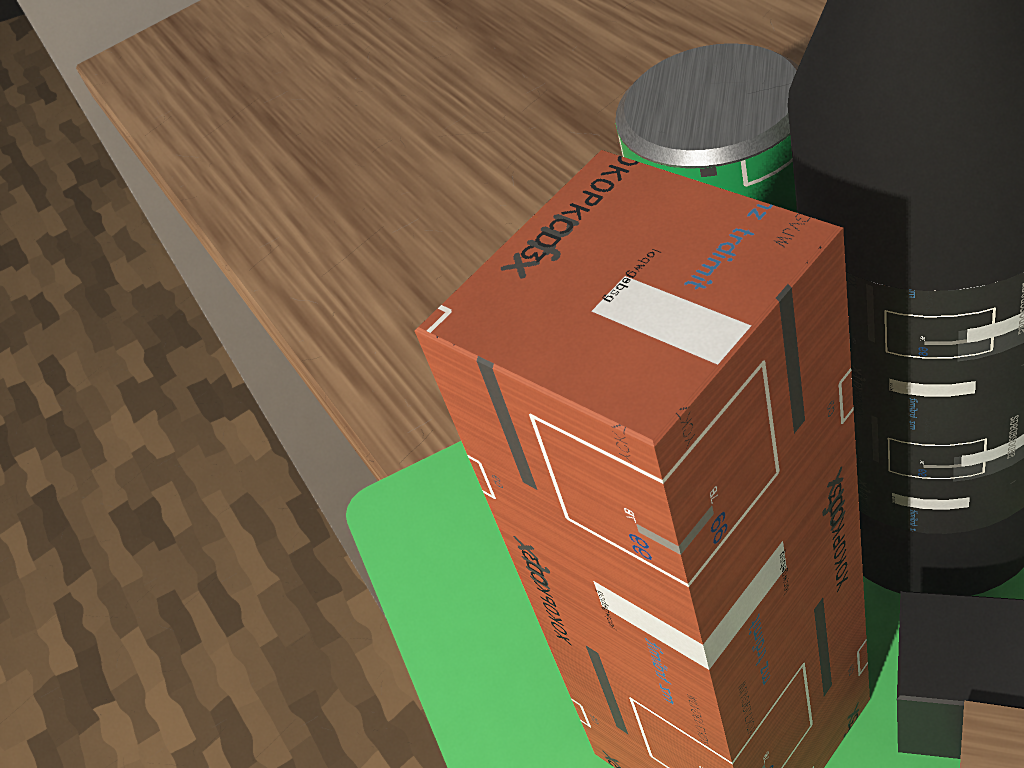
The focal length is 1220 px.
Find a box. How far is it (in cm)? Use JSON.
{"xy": [672, 462], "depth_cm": 23.6}
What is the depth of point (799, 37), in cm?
66.4
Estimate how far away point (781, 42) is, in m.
0.664
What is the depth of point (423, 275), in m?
0.606
